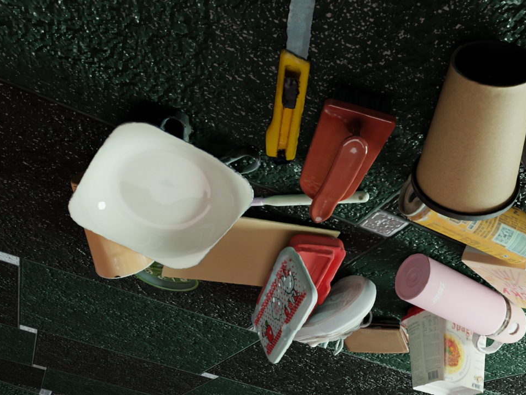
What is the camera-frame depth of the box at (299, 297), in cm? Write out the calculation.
Opposite edges: (328, 236), (268, 360)
Actual size across the line of sight ≈ 18.4 cm
Apparent size = √((328 − 268)² + (360 − 236)²) = 138 px
Focal length ≈ 500 px
Depth = focal length × actual size / apparent size = 500 × 18.4 / 138 = 66.7 cm
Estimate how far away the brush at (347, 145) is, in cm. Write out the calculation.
Opposite edges: (386, 95), (311, 219)
Actual size across the line of sight ≈ 13.7 cm
Apparent size = √((386 − 311)² + (219 − 95)²) = 145 px
Depth = focal length × actual size / apparent size = 500 × 13.7 / 145 = 47.2 cm
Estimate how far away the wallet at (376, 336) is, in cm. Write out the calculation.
Opposite edges: (344, 340), (407, 341)
Actual size across the line of sight ≈ 11.4 cm
Apparent size = √((407 − 344)² + (341 − 340)²) = 63 px
Depth = focal length × actual size / apparent size = 500 × 11.4 / 63 = 90.5 cm
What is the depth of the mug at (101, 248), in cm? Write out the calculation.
Opposite edges: (70, 180), (141, 271)
Actual size across the line of sight ≈ 13.9 cm
Apparent size = √((141 − 70)² + (271 − 180)²) = 115 px
Depth = focal length × actual size / apparent size = 500 × 13.9 / 115 = 60.4 cm
